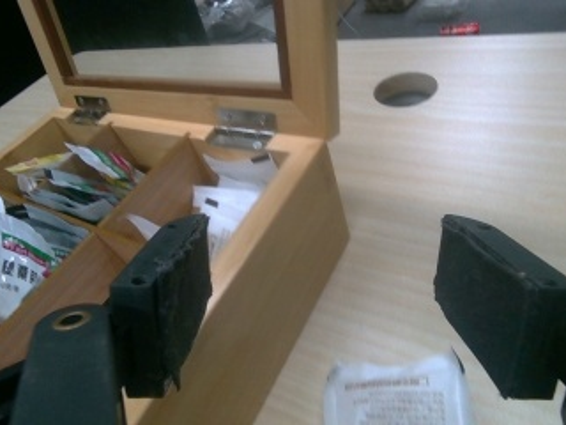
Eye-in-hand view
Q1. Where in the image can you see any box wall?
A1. (294, 231)

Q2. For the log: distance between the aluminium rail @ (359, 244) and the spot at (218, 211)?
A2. Not in view.

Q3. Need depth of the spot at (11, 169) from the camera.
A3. 24.2 centimetres.

